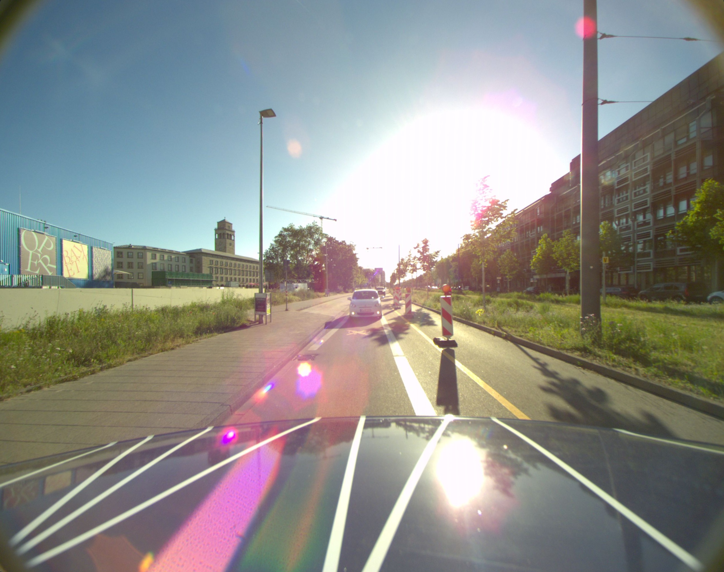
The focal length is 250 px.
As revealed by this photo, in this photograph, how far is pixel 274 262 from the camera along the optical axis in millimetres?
75795

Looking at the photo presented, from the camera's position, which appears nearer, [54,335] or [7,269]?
[54,335]

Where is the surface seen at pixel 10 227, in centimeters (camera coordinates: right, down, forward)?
(-3091, -537, 2226)

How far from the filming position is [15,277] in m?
21.2

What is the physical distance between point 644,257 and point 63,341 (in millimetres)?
51924

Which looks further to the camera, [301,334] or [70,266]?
[70,266]

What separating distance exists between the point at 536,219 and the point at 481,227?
56.8m

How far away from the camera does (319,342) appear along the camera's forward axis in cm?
823

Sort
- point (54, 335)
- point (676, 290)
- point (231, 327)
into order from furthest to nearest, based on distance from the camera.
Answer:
point (676, 290) > point (231, 327) > point (54, 335)

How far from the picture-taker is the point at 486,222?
11351mm

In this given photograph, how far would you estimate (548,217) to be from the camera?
55336 millimetres

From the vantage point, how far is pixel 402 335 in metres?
8.54

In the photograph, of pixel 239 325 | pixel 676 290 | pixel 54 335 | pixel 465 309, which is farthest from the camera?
pixel 676 290

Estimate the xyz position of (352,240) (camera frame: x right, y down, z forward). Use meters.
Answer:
(-3.03, -13.30, 70.45)

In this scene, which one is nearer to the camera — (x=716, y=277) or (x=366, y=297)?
(x=366, y=297)

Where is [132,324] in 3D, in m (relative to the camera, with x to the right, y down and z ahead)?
(-6.38, 0.98, 7.04)

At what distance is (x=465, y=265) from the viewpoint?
7460 cm

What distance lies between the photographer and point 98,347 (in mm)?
5684

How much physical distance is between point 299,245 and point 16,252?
182ft

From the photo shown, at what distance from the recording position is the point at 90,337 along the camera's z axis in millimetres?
6221

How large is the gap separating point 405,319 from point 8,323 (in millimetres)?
12533

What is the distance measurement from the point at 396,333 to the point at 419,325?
1.82 m

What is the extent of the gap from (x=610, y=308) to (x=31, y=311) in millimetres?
25065
